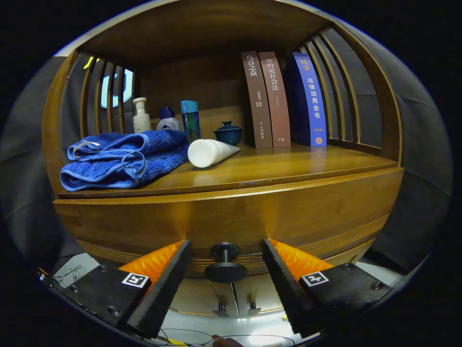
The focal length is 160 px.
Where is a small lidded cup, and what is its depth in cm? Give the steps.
Pixel: (228, 133)
Edges: (217, 128), (242, 136)
Apparent size = √((242 - 217)² + (136 - 128)²) = 26 px
Physical size ≈ 6.0 cm
Distance from the camera = focal length · physical size / apparent size = 160 · 6.0 / 26 = 36.9 cm
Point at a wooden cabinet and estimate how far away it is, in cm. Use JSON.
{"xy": [223, 216], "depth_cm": 12.5}
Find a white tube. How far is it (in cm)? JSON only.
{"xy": [210, 152], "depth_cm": 18.0}
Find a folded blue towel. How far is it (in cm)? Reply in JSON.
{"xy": [122, 159], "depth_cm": 12.6}
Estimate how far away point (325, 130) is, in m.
0.268
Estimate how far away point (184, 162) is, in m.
0.247
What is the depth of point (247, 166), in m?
0.179
